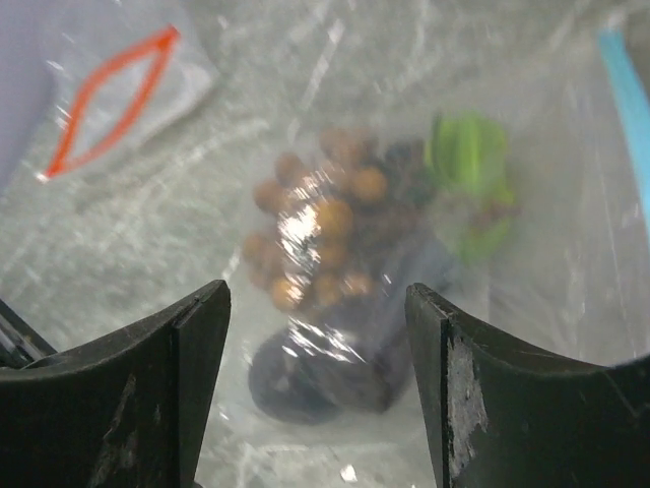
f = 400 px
What depth would a depth sensor at the camera report for pixel column 57, row 317?
Answer: The distance from the camera to pixel column 57, row 317 is 459 mm.
How far is it from pixel column 528, row 172 over to pixel column 167, row 321?
Answer: The estimated distance from pixel column 167, row 321 to pixel column 528, row 172 is 254 mm.
Need depth of pixel column 245, row 188 from the camera.
Answer: Along the camera's viewing axis, pixel column 245, row 188 is 386 mm out.
What's the distance to pixel column 492, row 341 from the camera position?
Answer: From where the picture was taken, pixel column 492, row 341 is about 88 mm away.
Please tell me the depth of pixel column 528, row 172 as seen from the camera.
Answer: The camera sees pixel column 528, row 172 at a depth of 271 mm.
If you measured straight from pixel column 245, row 188 to pixel column 90, row 207 with a ruler, what would you get?
Answer: The distance from pixel column 245, row 188 to pixel column 90, row 207 is 244 mm.
